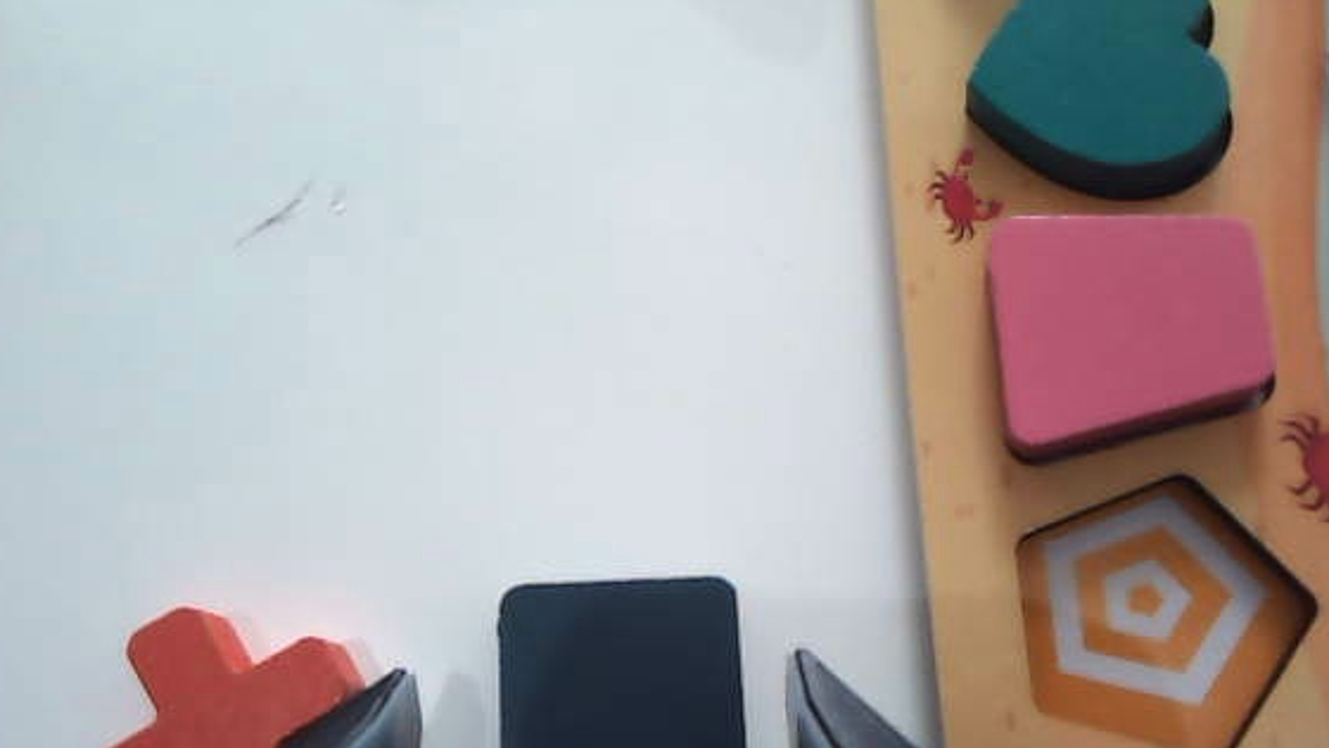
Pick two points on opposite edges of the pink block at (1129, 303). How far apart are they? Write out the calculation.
Physical span ~ 3.2 cm
Edges: (1118, 216), (1145, 430)
Span in pixels = sqrt((1145 - 1118)**2 + (430 - 216)**2) = 216 px
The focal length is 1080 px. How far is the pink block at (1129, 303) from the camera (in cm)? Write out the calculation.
Distance = focal length * physical span / span in pixels = 1080 * 3.2 / 216 = 16.0 cm
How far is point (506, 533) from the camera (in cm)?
17.1
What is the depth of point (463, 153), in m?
0.18
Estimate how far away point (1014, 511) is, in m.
0.16
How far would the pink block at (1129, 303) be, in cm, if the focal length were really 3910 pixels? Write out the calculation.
Distance = focal length * physical span / span in pixels = 3910 * 3.2 / 216 = 57.9 cm
